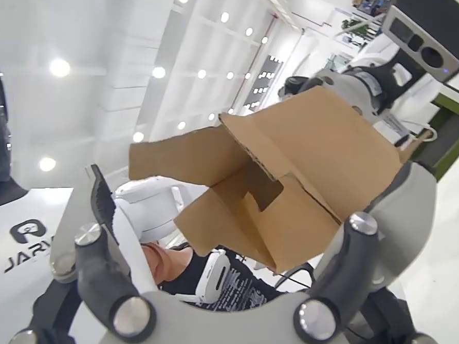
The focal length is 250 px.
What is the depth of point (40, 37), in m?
3.599
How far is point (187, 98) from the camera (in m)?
6.314
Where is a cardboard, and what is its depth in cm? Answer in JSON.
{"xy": [285, 171], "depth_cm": 12.3}
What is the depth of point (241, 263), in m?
0.852
